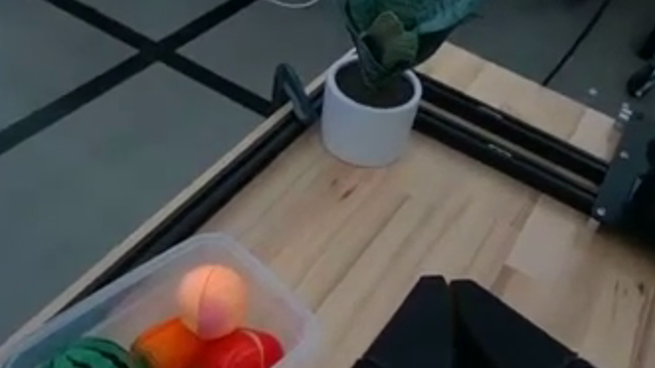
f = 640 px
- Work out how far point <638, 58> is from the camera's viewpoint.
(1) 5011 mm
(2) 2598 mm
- 2
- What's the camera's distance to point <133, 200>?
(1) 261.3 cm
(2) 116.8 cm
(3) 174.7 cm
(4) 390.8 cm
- 3
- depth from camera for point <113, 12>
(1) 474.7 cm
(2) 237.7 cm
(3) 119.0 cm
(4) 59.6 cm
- 2
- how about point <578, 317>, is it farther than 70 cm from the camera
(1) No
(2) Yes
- 1
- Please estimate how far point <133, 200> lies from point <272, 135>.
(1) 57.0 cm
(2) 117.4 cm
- 2
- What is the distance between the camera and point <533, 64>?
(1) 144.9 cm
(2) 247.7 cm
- 2
